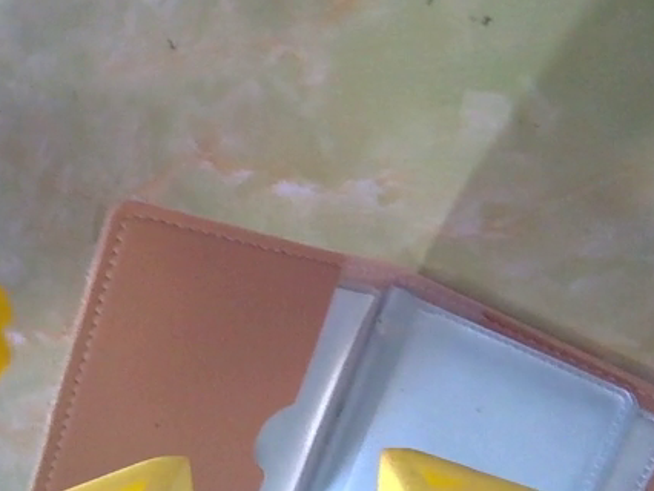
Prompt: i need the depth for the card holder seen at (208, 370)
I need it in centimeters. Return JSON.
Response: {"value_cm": 14.0}

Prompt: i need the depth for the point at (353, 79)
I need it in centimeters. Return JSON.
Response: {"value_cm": 17.3}

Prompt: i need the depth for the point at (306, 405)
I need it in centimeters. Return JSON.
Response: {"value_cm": 15.9}

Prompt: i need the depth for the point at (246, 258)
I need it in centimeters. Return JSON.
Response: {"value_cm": 13.7}

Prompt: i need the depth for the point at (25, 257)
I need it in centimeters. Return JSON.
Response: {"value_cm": 24.4}

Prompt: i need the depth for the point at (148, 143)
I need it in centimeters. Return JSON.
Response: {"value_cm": 21.1}

